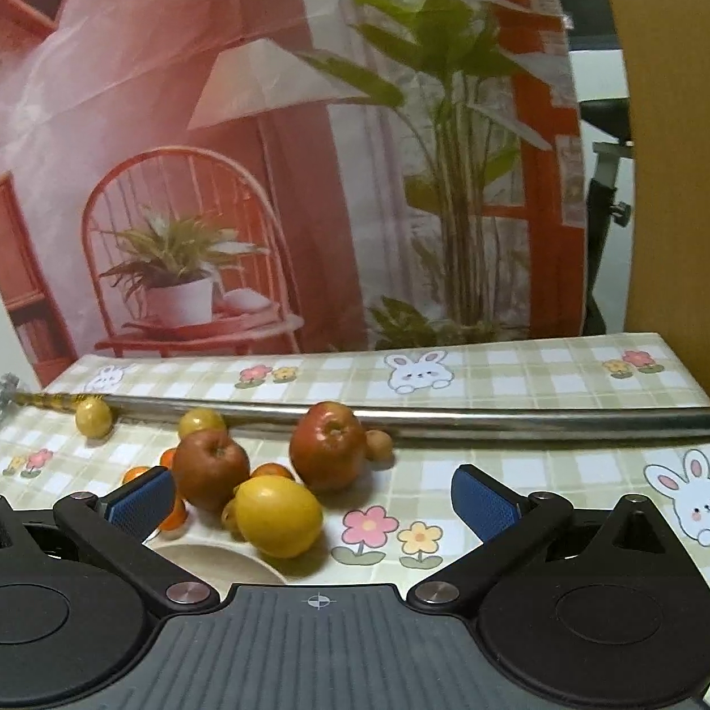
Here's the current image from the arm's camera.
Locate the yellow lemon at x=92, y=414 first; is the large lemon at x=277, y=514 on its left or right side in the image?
right
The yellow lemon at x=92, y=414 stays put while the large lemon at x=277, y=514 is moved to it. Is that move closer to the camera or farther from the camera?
farther
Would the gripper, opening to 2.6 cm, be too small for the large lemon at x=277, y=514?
Yes.
